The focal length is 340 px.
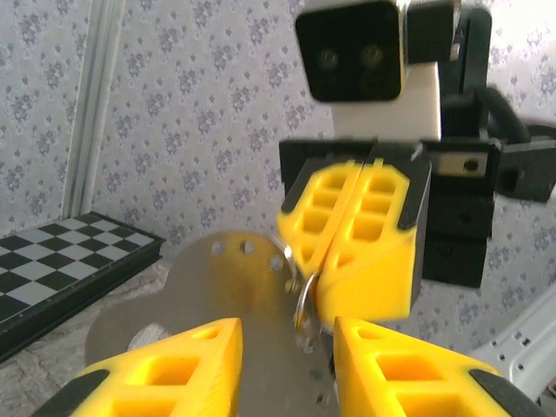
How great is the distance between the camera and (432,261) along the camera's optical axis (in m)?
0.162

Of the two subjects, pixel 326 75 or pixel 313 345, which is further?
pixel 326 75

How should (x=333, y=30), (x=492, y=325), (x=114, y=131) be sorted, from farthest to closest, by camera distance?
(x=114, y=131)
(x=492, y=325)
(x=333, y=30)

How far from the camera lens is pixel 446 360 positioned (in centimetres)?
6.7

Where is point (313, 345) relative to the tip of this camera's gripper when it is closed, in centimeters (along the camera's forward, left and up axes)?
(1.0, -0.8, -0.6)

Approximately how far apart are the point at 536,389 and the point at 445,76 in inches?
13.68

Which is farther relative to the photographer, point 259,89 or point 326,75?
point 259,89

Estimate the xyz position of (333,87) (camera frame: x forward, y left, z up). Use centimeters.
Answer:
(14.9, -2.2, 5.3)

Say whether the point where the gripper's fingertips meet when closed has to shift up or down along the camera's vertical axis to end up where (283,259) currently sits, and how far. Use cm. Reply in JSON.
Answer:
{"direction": "up", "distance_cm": 2.0}

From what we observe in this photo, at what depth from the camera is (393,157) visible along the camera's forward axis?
141mm

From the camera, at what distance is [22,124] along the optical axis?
598 mm

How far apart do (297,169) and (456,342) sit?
70.3 cm

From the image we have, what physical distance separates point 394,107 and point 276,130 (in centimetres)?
54.3

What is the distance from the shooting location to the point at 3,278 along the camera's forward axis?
17.82 inches

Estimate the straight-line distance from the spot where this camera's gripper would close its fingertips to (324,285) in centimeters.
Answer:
1.9

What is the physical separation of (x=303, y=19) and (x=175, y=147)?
639 millimetres

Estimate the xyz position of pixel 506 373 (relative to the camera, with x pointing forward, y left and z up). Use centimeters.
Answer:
(35.3, -23.6, -17.3)

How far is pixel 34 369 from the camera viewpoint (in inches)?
15.33

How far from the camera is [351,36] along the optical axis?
0.435 feet

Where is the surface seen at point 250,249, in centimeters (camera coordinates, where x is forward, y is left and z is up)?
(10.3, 1.0, -1.2)

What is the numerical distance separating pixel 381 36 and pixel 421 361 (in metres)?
0.114

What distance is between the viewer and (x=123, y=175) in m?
0.759

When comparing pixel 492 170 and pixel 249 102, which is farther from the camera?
pixel 249 102

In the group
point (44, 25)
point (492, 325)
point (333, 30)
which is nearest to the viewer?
point (333, 30)

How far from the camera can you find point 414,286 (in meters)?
0.121

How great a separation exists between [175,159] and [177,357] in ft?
2.314

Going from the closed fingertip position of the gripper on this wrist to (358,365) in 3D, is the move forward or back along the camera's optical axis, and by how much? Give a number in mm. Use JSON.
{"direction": "back", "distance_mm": 27}
